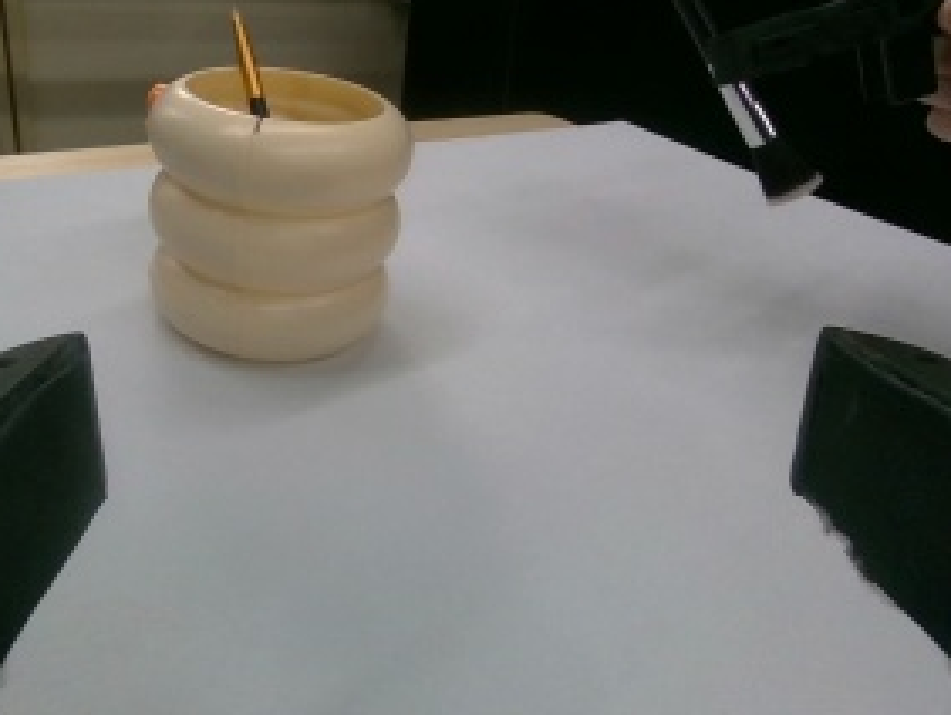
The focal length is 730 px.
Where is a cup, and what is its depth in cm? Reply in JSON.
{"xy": [271, 190], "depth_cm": 25.5}
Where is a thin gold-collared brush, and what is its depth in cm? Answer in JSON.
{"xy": [241, 38], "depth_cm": 30.6}
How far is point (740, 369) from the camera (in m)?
0.347
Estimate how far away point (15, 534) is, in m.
0.069
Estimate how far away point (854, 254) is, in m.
0.497
